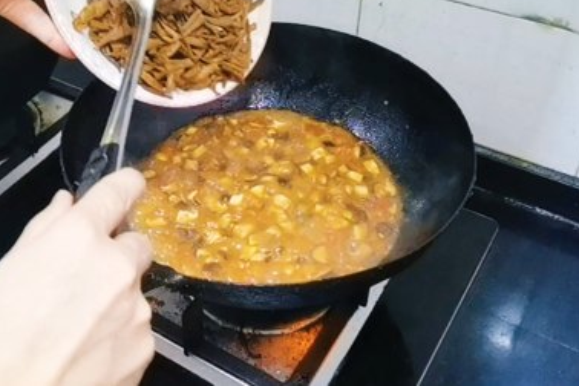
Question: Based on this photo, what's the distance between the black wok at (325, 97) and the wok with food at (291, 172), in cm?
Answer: Approximately 8.4 cm.

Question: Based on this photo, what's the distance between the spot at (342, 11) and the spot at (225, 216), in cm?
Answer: Approximately 19.5 cm.

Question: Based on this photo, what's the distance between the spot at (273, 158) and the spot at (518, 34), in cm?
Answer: Approximately 20.4 cm.

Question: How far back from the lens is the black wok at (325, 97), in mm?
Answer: Approximately 788 mm.

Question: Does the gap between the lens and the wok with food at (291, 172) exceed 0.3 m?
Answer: Yes.

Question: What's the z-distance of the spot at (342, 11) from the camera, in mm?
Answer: Approximately 775 mm.

